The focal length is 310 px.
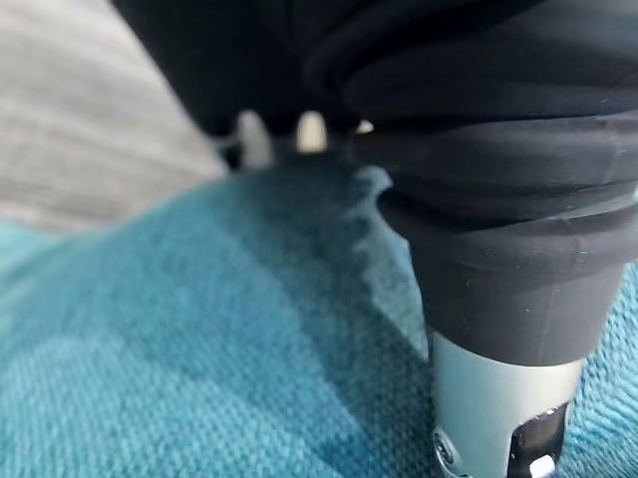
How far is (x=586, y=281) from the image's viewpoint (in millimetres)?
60

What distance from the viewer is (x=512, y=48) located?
0.045m

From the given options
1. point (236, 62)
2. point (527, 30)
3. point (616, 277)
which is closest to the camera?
point (527, 30)

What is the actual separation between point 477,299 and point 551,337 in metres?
0.016

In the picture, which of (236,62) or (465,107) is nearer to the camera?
(465,107)

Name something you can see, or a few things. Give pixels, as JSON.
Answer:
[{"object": "teal cloth", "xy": [200, 349]}]

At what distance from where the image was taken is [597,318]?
65 millimetres

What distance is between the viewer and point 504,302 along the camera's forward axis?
6.2 cm

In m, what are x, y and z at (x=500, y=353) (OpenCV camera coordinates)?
(0.037, 0.021, 0.067)

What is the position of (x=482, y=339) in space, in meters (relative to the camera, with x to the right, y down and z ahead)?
(0.034, 0.018, 0.067)

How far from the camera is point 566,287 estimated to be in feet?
0.197

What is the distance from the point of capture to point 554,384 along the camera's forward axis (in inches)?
2.64

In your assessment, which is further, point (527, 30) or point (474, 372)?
point (474, 372)

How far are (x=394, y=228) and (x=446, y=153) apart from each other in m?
0.022

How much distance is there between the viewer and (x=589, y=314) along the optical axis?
63 millimetres

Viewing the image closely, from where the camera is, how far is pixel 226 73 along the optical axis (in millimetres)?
108

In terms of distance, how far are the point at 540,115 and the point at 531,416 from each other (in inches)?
2.43
